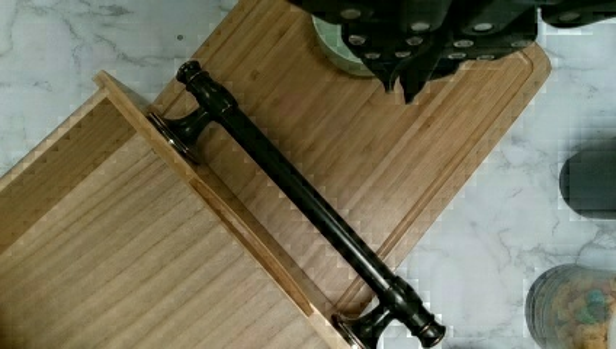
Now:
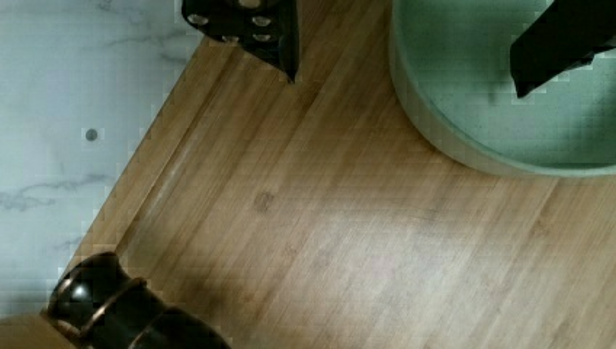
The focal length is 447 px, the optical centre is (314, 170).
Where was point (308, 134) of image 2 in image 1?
[279, 47]
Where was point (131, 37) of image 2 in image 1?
out of view
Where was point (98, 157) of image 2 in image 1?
[181, 47]
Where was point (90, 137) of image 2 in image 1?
[179, 38]
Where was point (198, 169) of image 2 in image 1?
[228, 55]
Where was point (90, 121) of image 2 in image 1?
[180, 30]
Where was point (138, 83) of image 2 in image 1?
[205, 16]
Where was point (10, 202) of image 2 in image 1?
[137, 62]
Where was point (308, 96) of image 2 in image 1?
[281, 30]
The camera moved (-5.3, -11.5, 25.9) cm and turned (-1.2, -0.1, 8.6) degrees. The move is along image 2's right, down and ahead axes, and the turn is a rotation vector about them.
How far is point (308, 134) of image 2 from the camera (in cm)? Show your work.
Same point in image 1: (279, 47)
Lens distortion: small
Without the rotation = (279, 47) rotated by (1.2, 0.1, -8.6) degrees = (261, 44)
Disparity in y = 44 - 134 = -90 px
Pixels from centre = 44 - 170 = -126 px
Depth = (focal length * move down - pixels from centre * move ahead) / disparity = (447 * (-11.5) - (-126) * 25.9) / (-90) = (-5140.5 - (-3263.4)) / (-90) = -1877.1 / (-90) = 20.9 cm
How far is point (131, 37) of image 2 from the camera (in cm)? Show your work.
Same point in image 1: out of view, so can't triangulate
Depth ≈ 23.4 cm
